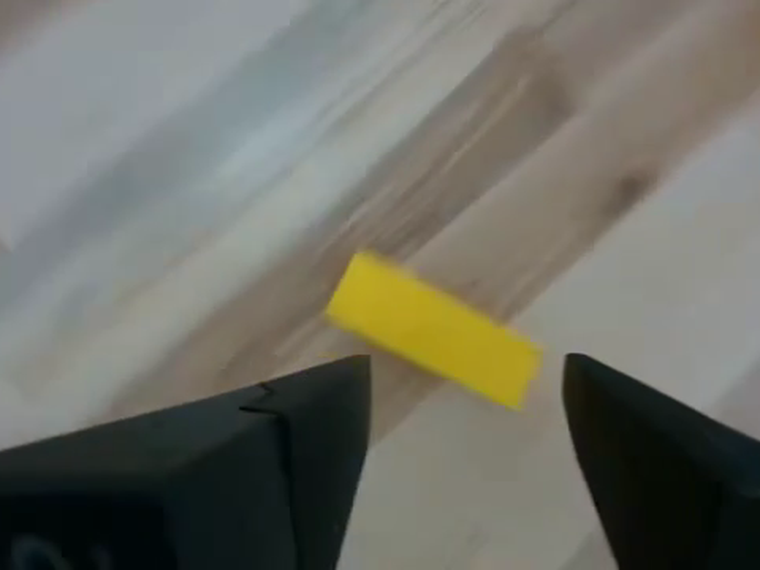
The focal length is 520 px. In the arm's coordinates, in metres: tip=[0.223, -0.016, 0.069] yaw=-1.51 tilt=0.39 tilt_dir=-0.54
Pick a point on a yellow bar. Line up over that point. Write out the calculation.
Yellow bar: pixel (433, 331)
Spot straight below the gripper: (408, 342)
Error right in the picture: about 0.008 m
Error up in the picture: about 0.004 m
Picture right, in the arm's axes = (cos(yaw), sin(yaw)) = (cos(-1.51), sin(-1.51)) = (0.061, -0.998)
Picture up, in the arm's axes = (-sin(yaw), cos(yaw)) = (0.998, 0.061)
Move = error right * picture right + error up * picture up = 0.008 * (0.061, -0.998) + 0.004 * (0.998, 0.061) = (0.004, -0.008) m
New position = tip + move = (0.223, -0.016) + (0.004, -0.008) = (0.227, -0.024) m
Length of the move = sqrt(0.004^2 + (-0.008)^2) = 0.009 m
Lined up before moving (within 0.02 m)? 0.009 < 0.02, so yes
